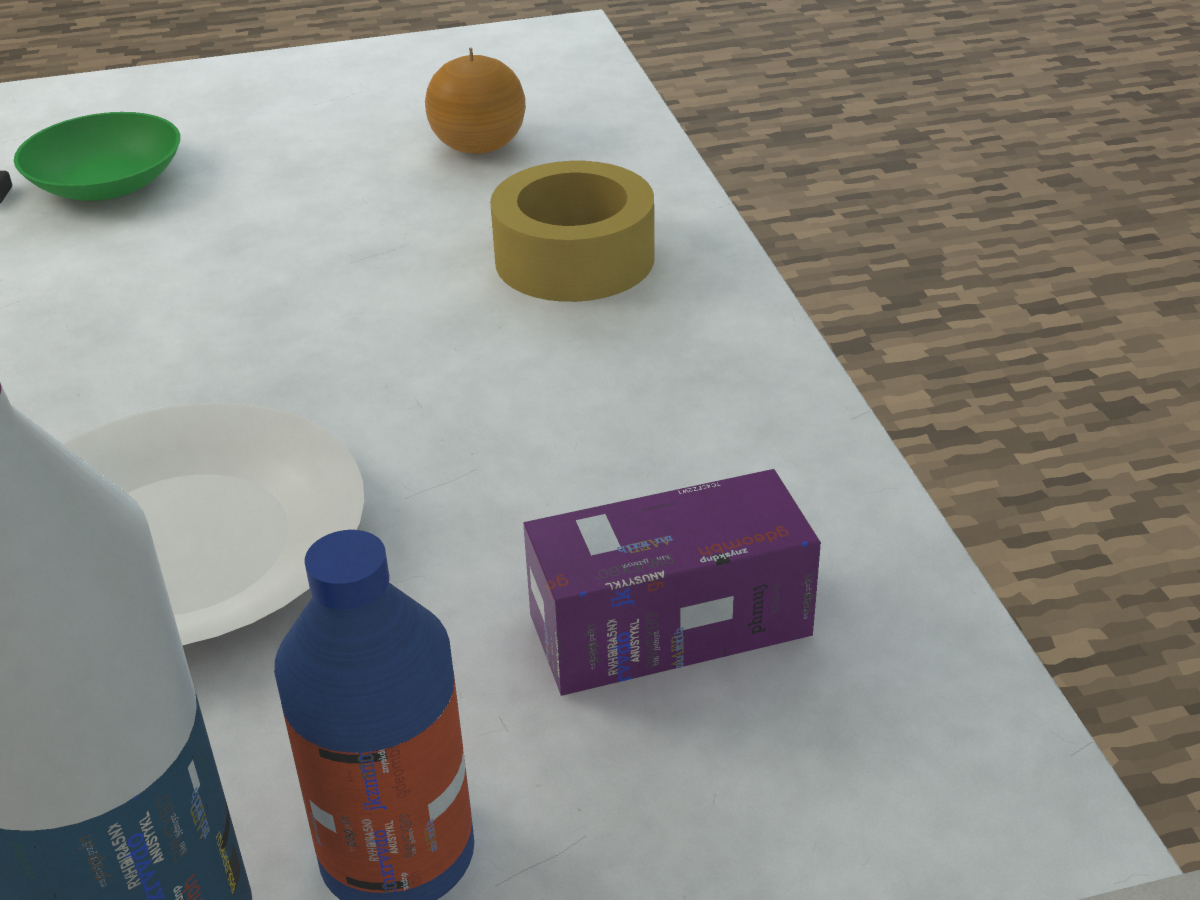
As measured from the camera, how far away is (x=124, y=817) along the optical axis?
1.615 feet

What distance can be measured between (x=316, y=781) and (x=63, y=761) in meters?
0.140

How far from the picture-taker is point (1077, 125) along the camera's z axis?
122.95 inches

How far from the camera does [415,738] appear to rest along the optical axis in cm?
57.7

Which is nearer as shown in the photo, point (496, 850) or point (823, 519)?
point (496, 850)

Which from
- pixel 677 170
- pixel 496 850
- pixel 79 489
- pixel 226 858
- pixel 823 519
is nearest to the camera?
pixel 79 489

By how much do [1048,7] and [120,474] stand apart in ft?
10.725

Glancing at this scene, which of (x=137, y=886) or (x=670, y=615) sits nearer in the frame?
(x=137, y=886)

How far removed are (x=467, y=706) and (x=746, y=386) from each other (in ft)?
0.998

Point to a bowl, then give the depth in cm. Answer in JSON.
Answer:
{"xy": [98, 155], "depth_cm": 119.1}

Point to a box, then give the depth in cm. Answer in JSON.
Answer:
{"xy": [670, 579], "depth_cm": 70.3}

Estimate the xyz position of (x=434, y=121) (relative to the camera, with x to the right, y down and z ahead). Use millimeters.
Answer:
(-128, -255, 1159)

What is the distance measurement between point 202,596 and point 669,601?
0.832 feet

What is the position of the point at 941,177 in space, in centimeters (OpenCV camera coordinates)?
(67.6, -54.0, 295.9)

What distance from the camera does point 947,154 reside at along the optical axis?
3.036 meters

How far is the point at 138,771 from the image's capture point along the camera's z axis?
0.488 m

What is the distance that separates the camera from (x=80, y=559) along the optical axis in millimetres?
445

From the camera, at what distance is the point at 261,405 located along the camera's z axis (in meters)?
0.927

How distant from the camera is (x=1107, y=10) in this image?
3602 mm
